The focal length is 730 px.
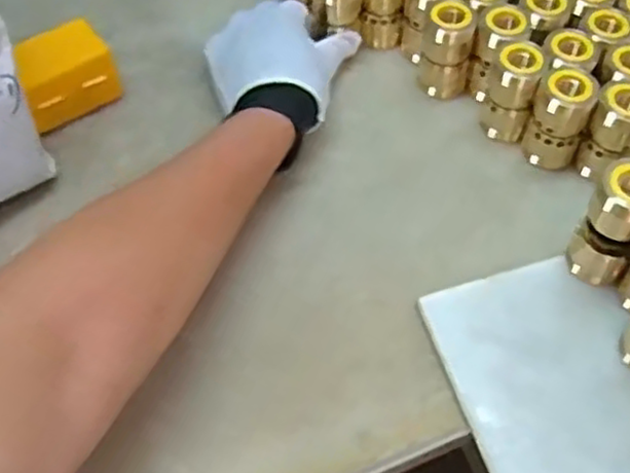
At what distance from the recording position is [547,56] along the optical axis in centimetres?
54.2

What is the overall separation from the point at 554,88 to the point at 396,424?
0.26m

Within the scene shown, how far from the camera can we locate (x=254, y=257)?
1.670ft

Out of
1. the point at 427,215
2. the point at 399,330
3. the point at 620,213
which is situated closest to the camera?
the point at 620,213

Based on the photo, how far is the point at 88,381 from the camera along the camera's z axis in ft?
1.10

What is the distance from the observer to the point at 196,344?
47.4 centimetres

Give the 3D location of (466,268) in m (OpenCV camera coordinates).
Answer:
(0.107, 0.023, 0.513)

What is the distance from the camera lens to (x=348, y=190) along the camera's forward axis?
1.794ft

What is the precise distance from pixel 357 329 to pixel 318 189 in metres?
0.11

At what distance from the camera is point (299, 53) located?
0.55 metres

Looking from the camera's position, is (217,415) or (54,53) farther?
(54,53)

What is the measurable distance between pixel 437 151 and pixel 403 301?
13.7 centimetres

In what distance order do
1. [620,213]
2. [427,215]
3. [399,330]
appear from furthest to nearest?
1. [427,215]
2. [399,330]
3. [620,213]

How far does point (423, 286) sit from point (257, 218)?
0.13m

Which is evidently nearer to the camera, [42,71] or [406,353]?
[406,353]

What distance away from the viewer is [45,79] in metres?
0.56

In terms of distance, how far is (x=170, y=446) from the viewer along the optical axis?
1.457 feet

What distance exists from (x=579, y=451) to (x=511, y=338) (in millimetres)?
81

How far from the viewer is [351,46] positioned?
1.993 ft

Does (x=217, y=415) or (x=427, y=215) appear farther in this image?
(x=427, y=215)

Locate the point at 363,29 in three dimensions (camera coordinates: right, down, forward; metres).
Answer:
(0.043, -0.180, 0.632)

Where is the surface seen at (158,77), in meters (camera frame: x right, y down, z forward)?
(-0.131, -0.135, 0.625)
